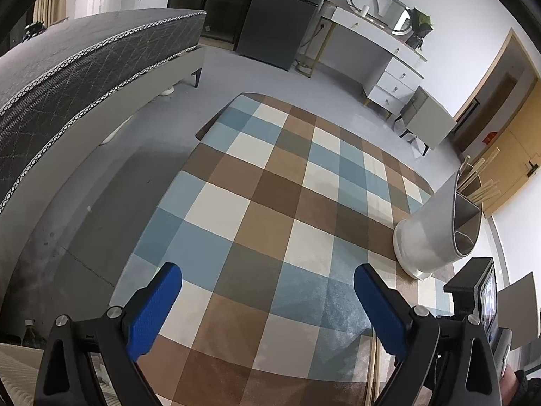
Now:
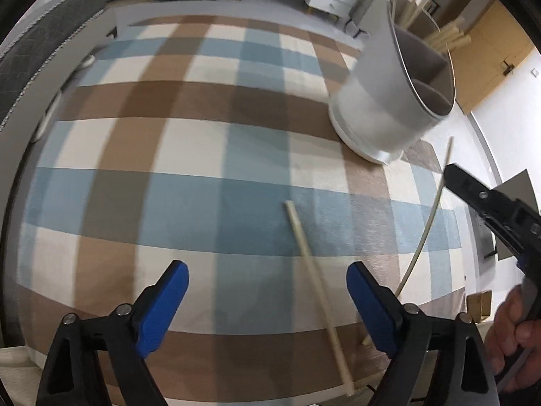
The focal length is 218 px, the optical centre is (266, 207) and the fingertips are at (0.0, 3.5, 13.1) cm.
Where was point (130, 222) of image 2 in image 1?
[264, 295]
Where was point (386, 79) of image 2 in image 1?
[440, 230]
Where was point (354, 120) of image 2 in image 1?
[410, 250]
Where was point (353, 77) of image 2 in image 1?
[417, 219]
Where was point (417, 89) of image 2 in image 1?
[455, 237]
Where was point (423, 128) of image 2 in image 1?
[451, 261]
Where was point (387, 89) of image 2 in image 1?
[439, 237]
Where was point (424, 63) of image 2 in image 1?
[464, 214]
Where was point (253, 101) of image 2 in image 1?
[349, 221]
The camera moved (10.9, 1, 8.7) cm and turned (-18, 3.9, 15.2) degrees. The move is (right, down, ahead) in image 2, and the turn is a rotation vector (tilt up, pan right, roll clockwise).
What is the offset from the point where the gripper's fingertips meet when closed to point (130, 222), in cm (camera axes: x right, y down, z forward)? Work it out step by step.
Same point in image 1: (264, 295)
Lens distortion: too large to triangulate
Estimated depth ≈ 15.3 cm
Right of the camera ≈ -11.1 cm
Down from the camera ≈ 1.2 cm
Offset = (right, down, depth) - fingertips = (-11.1, 1.2, 15.3) - (0.0, 3.5, 13.1) = (-11.1, -2.3, 2.2) cm
Between the fingers? no
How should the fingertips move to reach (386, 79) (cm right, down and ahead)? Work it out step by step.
Same point in image 1: (440, 230)
Lens distortion: too large to triangulate
Estimated depth ≈ 14.3 cm
Right of the camera ≈ 10.4 cm
Down from the camera ≈ -11.1 cm
Offset = (right, down, depth) - fingertips = (10.4, -11.1, 14.3) - (0.0, 3.5, 13.1) = (10.4, -14.6, 1.2) cm
Between the fingers? no
